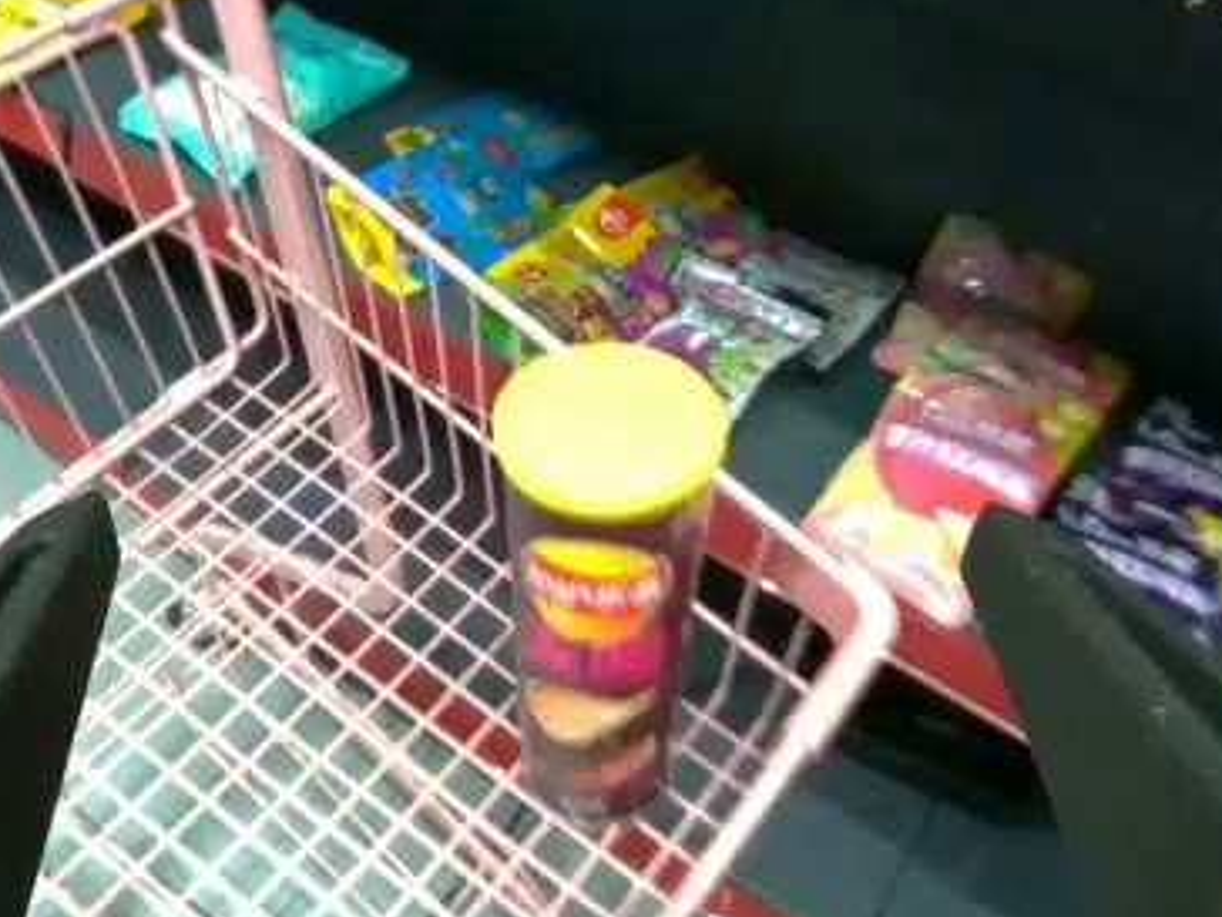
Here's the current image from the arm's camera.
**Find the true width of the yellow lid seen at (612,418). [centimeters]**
6.8 cm.

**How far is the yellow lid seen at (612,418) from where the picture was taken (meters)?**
0.328 m.

